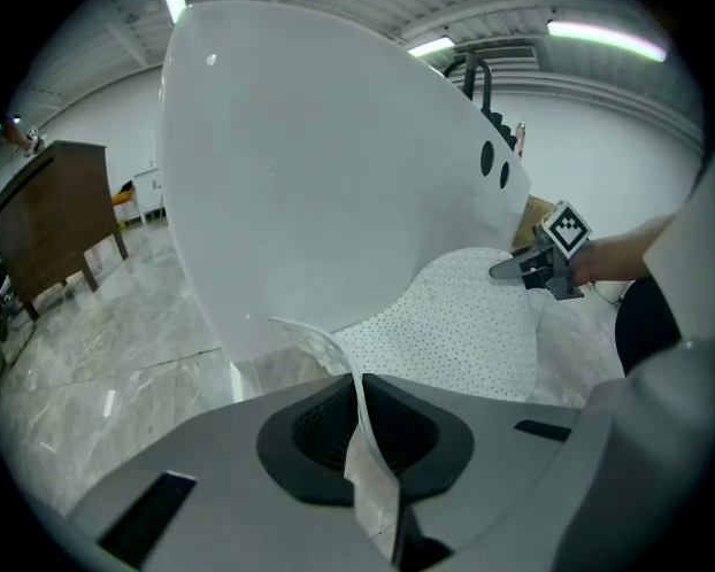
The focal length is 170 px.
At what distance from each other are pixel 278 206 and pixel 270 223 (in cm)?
2.5

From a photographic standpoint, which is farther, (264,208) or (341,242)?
(341,242)

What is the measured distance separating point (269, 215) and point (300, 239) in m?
0.056

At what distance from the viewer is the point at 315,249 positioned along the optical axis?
10.50 inches

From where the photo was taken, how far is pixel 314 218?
24.0 centimetres

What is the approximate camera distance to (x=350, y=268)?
32.3 centimetres

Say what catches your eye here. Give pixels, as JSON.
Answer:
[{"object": "mat", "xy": [463, 326]}]

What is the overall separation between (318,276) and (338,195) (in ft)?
0.443

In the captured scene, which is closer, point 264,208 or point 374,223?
point 264,208

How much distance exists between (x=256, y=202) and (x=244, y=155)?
59 mm

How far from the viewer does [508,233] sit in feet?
2.452

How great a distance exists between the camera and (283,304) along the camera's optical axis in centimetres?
28.6

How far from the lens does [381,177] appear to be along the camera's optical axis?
0.846 ft

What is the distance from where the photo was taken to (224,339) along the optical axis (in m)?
0.254

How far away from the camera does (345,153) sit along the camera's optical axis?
0.210m

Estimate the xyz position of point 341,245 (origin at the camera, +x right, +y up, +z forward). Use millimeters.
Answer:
(-26, 69, 288)

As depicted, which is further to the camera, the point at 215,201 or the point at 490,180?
the point at 490,180

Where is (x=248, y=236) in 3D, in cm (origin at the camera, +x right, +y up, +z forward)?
(-14.3, 6.6, 20.3)
